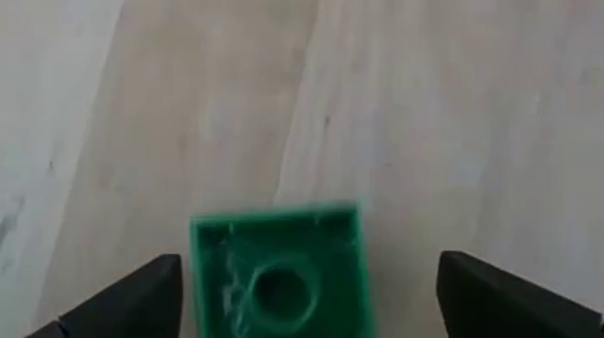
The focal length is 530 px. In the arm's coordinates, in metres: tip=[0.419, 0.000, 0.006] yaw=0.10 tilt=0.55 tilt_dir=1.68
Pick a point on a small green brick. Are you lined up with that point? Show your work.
Small green brick: at (282, 296)
Going straight down, the gripper lands at: (306, 269)
Error right in the picture ≈ -0.006 m
Error up in the picture ≈ -0.005 m
Picture right, in the arm's axes = (cos(yaw), sin(yaw)) = (cos(0.10), sin(0.10)) = (0.995, 0.100)
Picture up, in the arm's axes = (-sin(yaw), cos(yaw)) = (-0.100, 0.995)
Move = error right × picture right + error up × picture up = -0.006 × (0.995, 0.100) + (-0.005) × (-0.100, 0.995) = (-0.005, -0.006) m
Target = tip + move = (0.419, 0.000) + (-0.005, -0.006) = (0.414, -0.006) m
Length of the move = √((-0.005)² + (-0.006)²) = 0.008 m
Lined up (within 0.02 m)? 0.008 < 0.02, so yes
